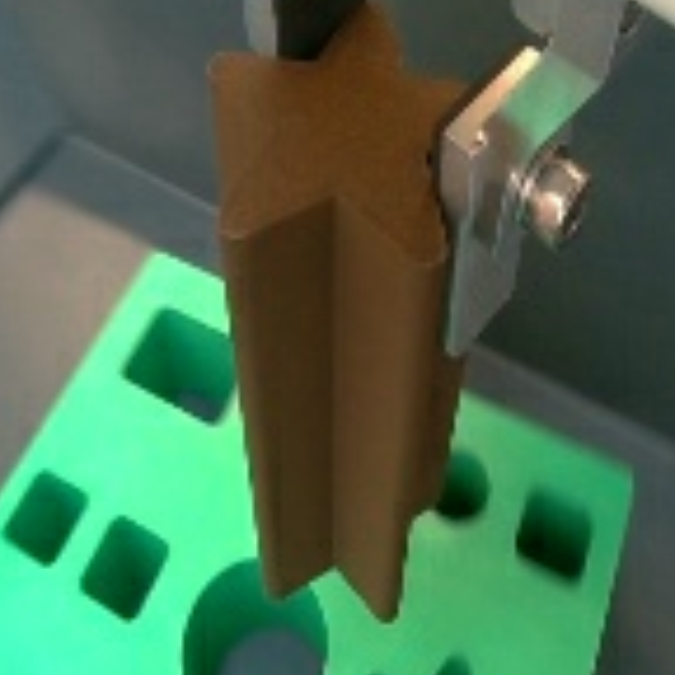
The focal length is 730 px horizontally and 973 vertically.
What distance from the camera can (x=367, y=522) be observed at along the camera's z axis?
0.159 meters

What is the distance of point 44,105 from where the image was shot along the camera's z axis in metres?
0.476

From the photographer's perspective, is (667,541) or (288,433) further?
(667,541)

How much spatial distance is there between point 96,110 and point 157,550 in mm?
251

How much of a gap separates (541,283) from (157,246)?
0.218 meters

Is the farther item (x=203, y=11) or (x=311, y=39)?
(x=203, y=11)

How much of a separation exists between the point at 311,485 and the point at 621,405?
245 millimetres

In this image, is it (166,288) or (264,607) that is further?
(166,288)

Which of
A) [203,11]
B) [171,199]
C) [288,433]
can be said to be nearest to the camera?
[288,433]

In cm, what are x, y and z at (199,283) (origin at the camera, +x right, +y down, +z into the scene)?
(-6.5, -1.9, 34.6)

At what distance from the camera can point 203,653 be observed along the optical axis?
0.284 m

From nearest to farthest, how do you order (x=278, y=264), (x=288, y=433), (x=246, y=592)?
(x=278, y=264) < (x=288, y=433) < (x=246, y=592)

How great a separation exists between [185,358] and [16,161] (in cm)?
18.9

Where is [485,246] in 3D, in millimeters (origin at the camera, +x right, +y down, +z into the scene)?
(23, -10, 113)

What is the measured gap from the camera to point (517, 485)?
0.944 ft

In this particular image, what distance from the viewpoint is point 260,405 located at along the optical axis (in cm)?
13.8

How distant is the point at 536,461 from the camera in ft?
0.960

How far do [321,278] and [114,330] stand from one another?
229 millimetres

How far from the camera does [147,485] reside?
0.294m

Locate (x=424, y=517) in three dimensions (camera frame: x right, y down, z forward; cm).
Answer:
(3.4, 5.3, 28.2)

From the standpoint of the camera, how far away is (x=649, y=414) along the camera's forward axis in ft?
1.148

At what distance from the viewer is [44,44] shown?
1.500 feet
